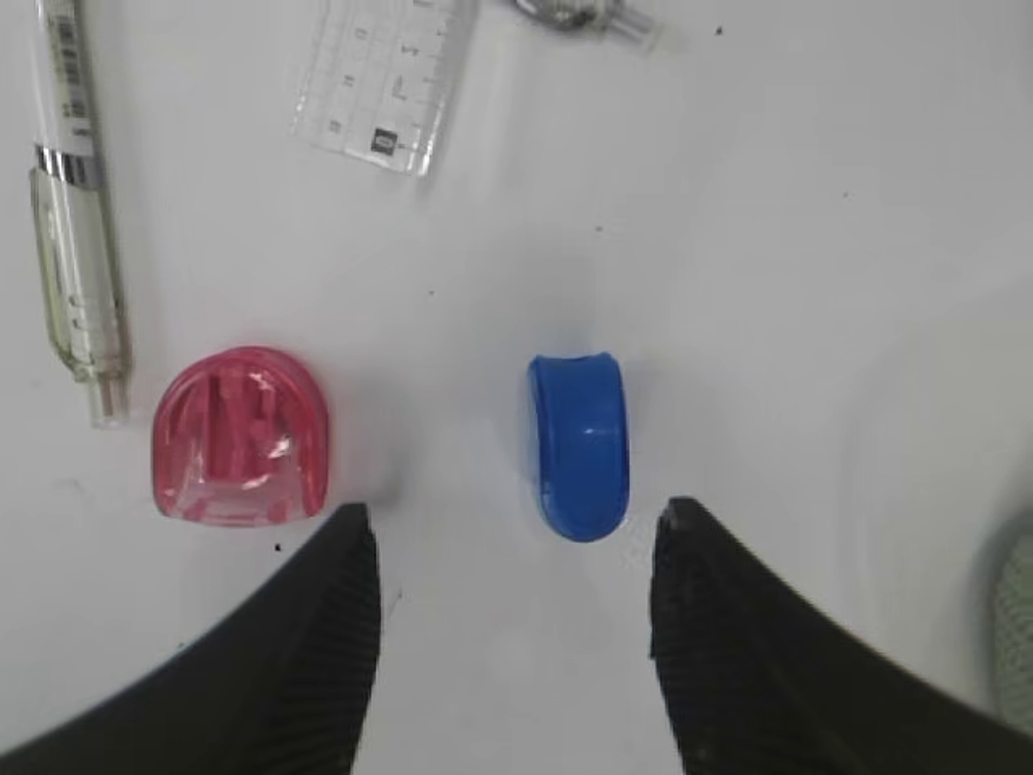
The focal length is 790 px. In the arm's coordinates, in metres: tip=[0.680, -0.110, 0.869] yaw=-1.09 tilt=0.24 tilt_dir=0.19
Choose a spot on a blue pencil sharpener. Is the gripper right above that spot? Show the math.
Blue pencil sharpener: at (580, 444)
Spot straight below the gripper: (484, 399)
Offset right in the image ≈ 0.017 m
Offset up in the image ≈ -0.001 m
Image right, in the arm's axes = (cos(yaw), sin(yaw)) = (cos(-1.09), sin(-1.09)) = (0.462, -0.887)
Image up, in the arm's axes = (-sin(yaw), cos(yaw)) = (0.887, 0.462)
Move = offset right * image right + offset up * image up = 0.017 * (0.462, -0.887) + (-0.001) * (0.887, 0.462) = (0.007, -0.016) m
New position = tip + move = (0.680, -0.110) + (0.007, -0.016) = (0.687, -0.126) m
Length of the move = sqrt(0.007^2 + (-0.016)^2) = 0.017 m
Lined up (within 0.02 m)? 0.017 < 0.02, so yes
